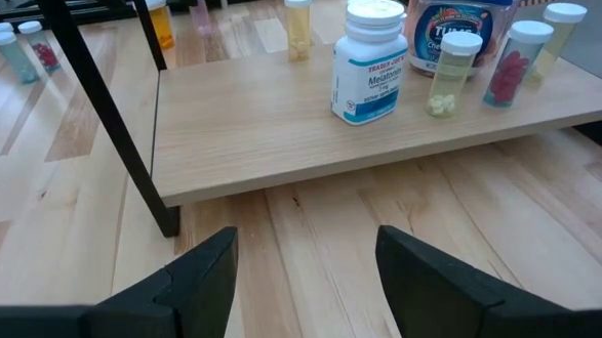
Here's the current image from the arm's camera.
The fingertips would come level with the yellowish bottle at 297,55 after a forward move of 11.6 inches.
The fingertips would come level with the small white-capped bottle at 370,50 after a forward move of 6.2 inches.
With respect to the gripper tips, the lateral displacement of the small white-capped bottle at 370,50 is 2.0 inches to the right.
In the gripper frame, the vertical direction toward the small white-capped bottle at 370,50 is up.
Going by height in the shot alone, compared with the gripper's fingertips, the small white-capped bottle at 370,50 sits higher.
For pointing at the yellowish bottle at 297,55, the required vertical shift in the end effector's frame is up.
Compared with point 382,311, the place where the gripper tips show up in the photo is higher.
